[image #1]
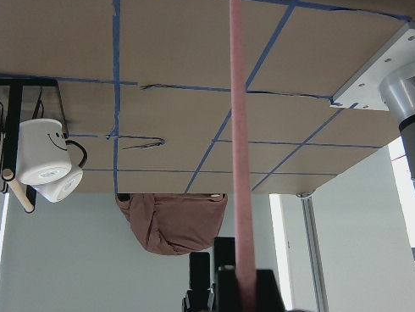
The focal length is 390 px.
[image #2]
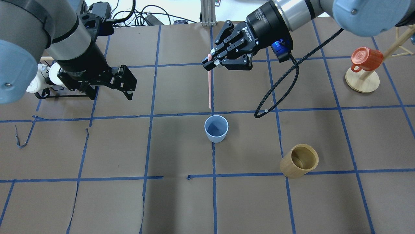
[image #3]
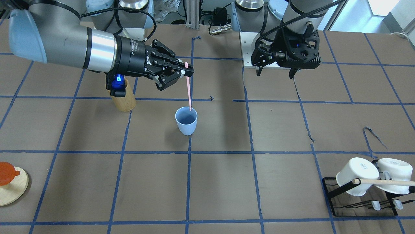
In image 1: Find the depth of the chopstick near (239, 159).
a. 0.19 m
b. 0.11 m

a.

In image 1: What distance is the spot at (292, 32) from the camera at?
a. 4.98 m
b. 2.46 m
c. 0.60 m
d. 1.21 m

c.

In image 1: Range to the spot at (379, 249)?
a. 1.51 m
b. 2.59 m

b.

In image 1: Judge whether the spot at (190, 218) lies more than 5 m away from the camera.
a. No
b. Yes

a.

